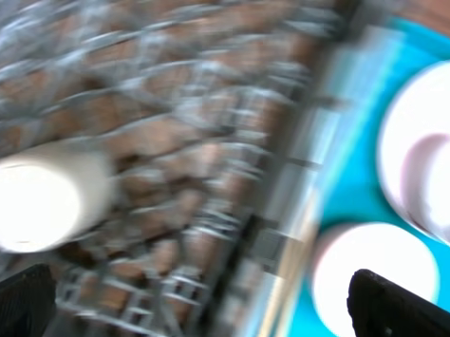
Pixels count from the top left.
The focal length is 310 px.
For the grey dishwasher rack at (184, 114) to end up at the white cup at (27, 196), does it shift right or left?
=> Left
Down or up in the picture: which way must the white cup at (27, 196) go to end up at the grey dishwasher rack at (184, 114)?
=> Up
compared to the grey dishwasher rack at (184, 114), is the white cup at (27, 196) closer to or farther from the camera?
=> Closer
